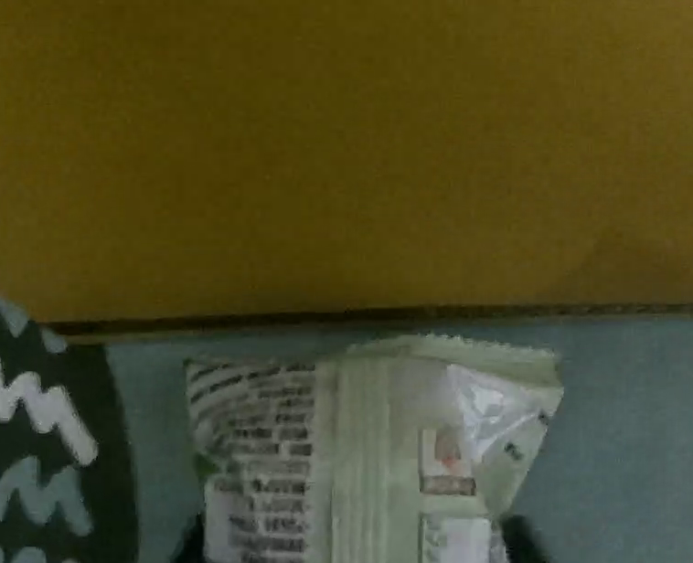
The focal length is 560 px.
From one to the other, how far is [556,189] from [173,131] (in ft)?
0.173

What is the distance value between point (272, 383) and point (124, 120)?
0.059m

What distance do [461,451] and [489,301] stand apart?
3.8 centimetres

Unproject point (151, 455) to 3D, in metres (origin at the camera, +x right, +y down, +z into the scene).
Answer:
(-0.047, 0.040, 0.123)

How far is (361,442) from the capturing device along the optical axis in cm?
9.3

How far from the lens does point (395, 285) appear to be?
0.111 meters

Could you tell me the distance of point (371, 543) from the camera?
8.5cm

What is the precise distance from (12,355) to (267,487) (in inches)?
3.46

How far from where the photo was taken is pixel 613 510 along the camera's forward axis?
0.383 ft

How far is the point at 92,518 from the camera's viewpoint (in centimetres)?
11.7

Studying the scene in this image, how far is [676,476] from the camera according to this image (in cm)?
11.9

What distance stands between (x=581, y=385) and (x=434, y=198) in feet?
0.246

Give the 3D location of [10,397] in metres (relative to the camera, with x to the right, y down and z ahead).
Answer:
(-0.089, 0.027, 0.128)

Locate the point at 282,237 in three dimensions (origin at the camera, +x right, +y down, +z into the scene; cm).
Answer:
(-1.0, -0.7, 9.0)

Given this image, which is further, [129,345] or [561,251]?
[129,345]

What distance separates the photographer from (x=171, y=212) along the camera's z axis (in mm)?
81

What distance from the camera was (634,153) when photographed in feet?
0.223

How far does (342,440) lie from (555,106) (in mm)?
63

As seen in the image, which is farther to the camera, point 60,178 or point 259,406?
point 259,406

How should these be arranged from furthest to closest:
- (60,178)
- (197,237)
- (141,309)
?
(141,309) > (197,237) > (60,178)

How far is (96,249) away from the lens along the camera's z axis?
0.088 m

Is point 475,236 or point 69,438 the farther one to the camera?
point 69,438

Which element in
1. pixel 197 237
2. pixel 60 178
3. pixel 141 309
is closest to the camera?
pixel 60 178
